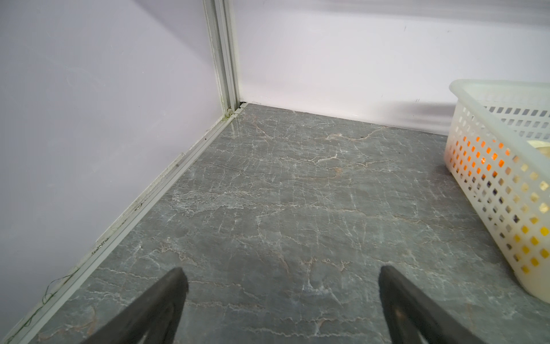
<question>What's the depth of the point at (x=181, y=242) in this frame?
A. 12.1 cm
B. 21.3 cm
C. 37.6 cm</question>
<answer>B</answer>
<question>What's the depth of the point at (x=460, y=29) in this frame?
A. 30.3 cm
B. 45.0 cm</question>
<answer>A</answer>
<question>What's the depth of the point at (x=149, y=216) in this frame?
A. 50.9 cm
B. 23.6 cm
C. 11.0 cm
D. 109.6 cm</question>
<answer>B</answer>
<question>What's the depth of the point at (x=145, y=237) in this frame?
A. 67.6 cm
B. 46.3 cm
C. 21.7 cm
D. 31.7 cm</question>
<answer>C</answer>
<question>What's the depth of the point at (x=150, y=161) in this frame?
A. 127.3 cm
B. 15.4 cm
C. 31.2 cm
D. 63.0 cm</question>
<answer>C</answer>
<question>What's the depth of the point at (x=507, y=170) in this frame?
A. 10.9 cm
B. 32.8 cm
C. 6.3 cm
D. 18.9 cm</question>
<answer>D</answer>
